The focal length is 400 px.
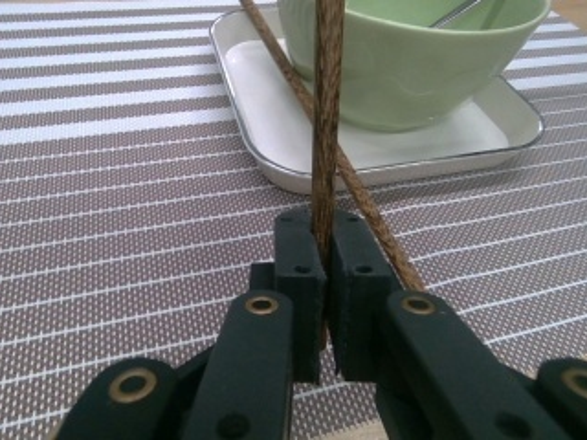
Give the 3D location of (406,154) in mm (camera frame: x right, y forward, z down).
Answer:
(55, 199, -32)

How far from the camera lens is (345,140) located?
201 mm

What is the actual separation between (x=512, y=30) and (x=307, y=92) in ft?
0.28

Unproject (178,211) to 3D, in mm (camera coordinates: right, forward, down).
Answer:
(-48, 165, -3)

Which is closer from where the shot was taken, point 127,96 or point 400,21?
point 127,96

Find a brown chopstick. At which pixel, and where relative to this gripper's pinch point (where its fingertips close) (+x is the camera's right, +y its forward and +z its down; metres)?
(327,118), offset (0.003, -0.028, -0.029)

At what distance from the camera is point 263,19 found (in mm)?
233

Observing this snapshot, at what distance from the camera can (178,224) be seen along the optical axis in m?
0.16

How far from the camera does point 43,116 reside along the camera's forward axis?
0.634ft

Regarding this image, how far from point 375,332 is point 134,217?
0.387 ft

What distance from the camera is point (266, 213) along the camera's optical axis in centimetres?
17.0

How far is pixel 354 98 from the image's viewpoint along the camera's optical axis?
184 millimetres

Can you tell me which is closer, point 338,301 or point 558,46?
point 338,301

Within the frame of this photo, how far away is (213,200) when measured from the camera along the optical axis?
0.560ft

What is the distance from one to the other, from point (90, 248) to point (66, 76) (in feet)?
0.41

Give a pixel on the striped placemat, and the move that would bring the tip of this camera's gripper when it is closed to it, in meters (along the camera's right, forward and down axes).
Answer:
(68,184), offset (-0.102, 0.054, -0.023)

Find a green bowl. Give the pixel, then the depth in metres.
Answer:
(428, 63), 0.154 metres

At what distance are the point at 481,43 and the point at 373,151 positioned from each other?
0.07 metres

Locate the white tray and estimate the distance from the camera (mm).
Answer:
(272, 110), 211 mm

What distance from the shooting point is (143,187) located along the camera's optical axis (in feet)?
0.56
